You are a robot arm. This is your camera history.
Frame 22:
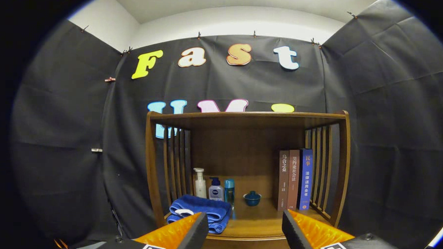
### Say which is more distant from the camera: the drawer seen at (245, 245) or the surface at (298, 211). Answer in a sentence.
The surface at (298, 211) is the more distant one.

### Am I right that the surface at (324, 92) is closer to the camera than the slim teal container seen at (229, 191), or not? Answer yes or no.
No.

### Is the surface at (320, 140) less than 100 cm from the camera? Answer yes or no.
Yes.

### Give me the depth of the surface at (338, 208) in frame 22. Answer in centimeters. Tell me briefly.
Around 29.7 cm.

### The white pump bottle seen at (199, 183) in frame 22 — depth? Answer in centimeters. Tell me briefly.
About 59.5 cm.

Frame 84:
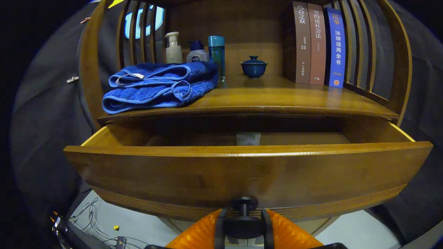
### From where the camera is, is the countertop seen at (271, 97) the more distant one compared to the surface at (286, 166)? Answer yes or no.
Yes.

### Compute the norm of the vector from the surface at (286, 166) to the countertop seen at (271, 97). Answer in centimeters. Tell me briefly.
About 14.5 cm, straight-line.

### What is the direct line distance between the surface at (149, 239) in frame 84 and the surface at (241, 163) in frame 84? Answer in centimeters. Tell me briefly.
Roughly 93.0 cm.

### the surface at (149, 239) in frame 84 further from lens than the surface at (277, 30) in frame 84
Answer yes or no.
Yes.

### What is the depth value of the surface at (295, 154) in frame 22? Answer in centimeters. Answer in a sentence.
That's 52.6 cm.

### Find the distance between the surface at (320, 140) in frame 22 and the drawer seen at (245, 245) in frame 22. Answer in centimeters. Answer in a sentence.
It comes to 50.2 cm.

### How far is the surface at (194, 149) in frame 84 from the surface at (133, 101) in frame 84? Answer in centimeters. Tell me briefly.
Around 16.3 cm, point to point.

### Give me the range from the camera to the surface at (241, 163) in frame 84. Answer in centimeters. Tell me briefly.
Estimated at 10.9 cm.

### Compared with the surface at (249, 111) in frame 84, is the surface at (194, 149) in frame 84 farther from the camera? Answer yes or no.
No.

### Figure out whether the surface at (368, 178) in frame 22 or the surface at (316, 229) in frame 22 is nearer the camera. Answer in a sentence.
That would be the surface at (316, 229) in frame 22.

